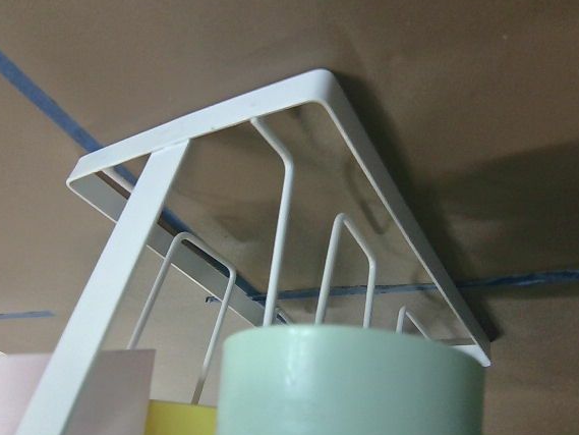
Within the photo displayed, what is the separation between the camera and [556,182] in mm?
174

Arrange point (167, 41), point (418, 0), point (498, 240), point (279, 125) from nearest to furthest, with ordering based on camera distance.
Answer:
1. point (418, 0)
2. point (167, 41)
3. point (279, 125)
4. point (498, 240)

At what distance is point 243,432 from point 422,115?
114mm

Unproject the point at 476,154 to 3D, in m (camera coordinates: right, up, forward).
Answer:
(0.068, 0.023, 0.171)

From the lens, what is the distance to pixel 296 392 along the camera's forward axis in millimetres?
105

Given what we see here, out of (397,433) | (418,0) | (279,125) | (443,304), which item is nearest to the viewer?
(397,433)

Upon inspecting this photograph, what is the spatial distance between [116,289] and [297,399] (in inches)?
2.60

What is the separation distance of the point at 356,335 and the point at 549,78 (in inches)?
3.91

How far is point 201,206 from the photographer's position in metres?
0.231

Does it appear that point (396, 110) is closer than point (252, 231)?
Yes

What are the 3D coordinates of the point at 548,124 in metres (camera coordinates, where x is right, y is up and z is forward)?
(0.086, 0.031, 0.154)

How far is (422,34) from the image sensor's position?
13.7cm

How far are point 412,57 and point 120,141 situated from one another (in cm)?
12.4

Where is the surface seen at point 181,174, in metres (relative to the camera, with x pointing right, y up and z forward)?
(-0.048, 0.019, 0.214)

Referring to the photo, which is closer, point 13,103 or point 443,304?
point 13,103

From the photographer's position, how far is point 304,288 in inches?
11.16

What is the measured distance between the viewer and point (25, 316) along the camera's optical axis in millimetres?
424

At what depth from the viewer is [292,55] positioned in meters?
0.152

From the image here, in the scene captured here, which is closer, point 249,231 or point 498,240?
point 498,240

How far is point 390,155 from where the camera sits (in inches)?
7.06

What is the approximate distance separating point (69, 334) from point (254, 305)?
0.177m

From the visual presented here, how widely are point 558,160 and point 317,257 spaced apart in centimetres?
12.4

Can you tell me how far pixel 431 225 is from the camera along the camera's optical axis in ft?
0.687
